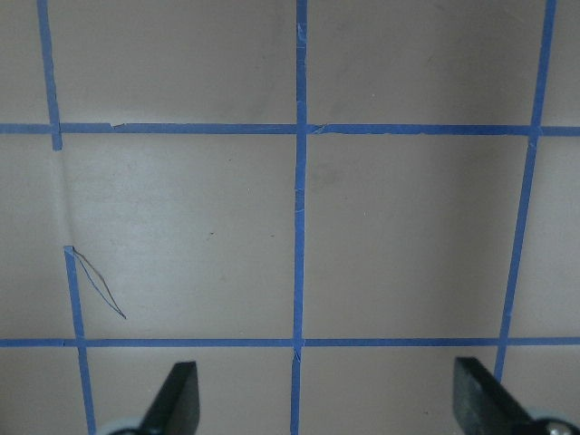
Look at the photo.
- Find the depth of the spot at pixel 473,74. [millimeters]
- Around 416 mm.
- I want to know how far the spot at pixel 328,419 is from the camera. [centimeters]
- The depth is 51.1 cm.
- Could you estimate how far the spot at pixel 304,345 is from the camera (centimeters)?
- 48.6 cm or so.
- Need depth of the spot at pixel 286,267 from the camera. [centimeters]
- Roughly 46.2 cm from the viewpoint.
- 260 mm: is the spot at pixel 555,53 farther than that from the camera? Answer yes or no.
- yes
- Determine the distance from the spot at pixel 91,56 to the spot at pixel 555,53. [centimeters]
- ~45.2 cm
